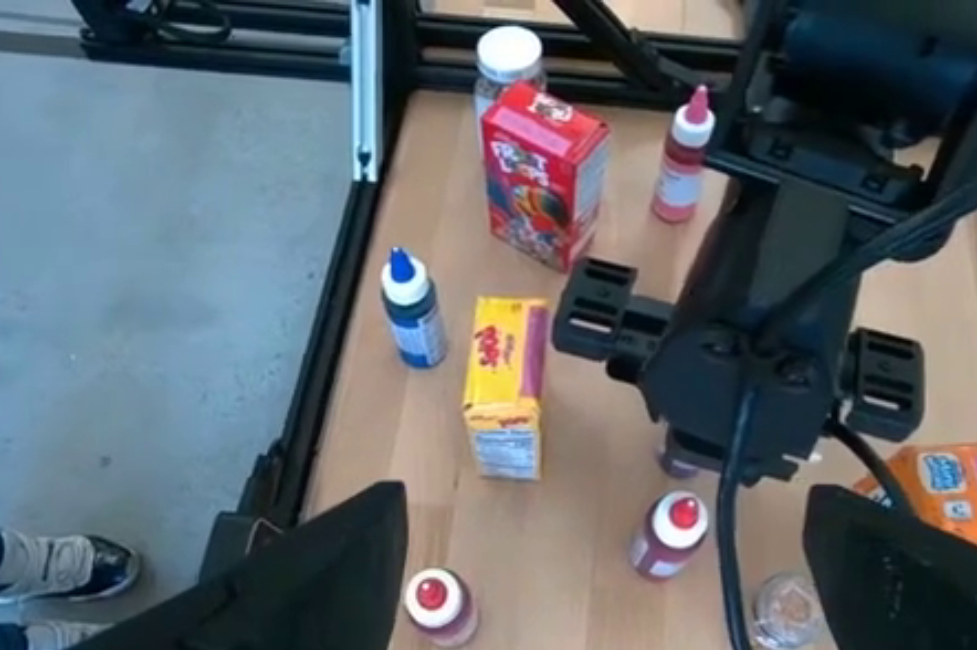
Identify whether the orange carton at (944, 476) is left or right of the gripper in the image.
right

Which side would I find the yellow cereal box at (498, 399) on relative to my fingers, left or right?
left

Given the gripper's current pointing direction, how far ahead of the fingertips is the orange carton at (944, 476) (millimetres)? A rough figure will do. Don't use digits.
two hundred twenty-five millimetres

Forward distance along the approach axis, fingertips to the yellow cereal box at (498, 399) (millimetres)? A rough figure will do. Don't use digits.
two hundred fifty-three millimetres

